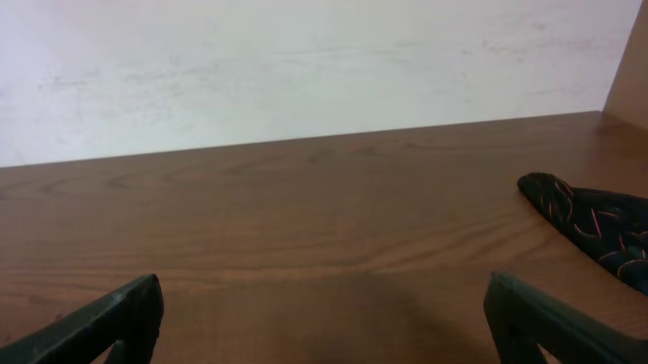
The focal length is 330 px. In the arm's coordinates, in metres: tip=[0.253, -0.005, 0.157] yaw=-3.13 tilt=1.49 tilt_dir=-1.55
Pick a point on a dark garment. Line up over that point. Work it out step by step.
Dark garment: at (599, 217)
Spot straight below the gripper: below the picture
Offset right in the picture: about 0.276 m
Offset up in the picture: about 0.218 m
Picture right, in the arm's axes = (cos(yaw), sin(yaw)) = (cos(-3.13), sin(-3.13)) = (-1.000, -0.012)
Picture up, in the arm's axes = (-sin(yaw), cos(yaw)) = (0.012, -1.000)
Move = offset right * picture right + offset up * picture up = 0.276 * (-1.000, -0.012) + 0.218 * (0.012, -1.000) = (-0.273, -0.221) m
New position = tip + move = (0.253, -0.005) + (-0.273, -0.221) = (-0.020, -0.226) m
Length of the move = sqrt((-0.273)^2 + (-0.221)^2) = 0.351 m
Lined up before moving (within 0.02 m)? 0.351 >= 0.02, so no
